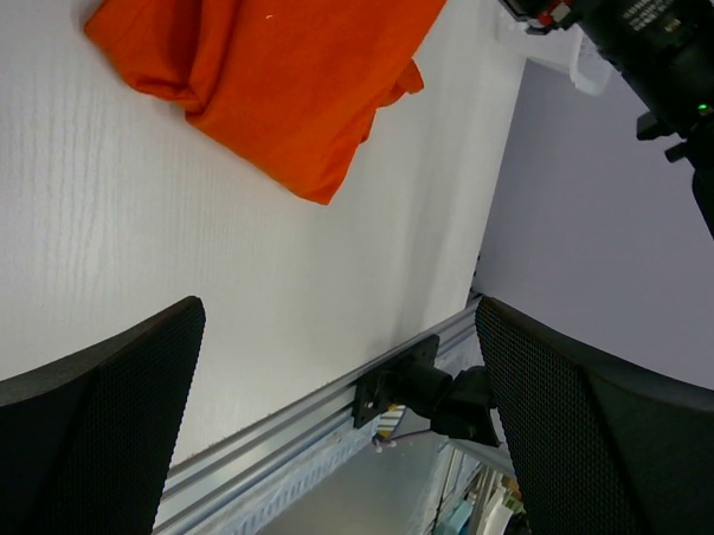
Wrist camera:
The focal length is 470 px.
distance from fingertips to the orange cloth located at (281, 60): 193 mm.
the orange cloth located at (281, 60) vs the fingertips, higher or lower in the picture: Higher.
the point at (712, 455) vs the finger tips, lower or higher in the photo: Lower.
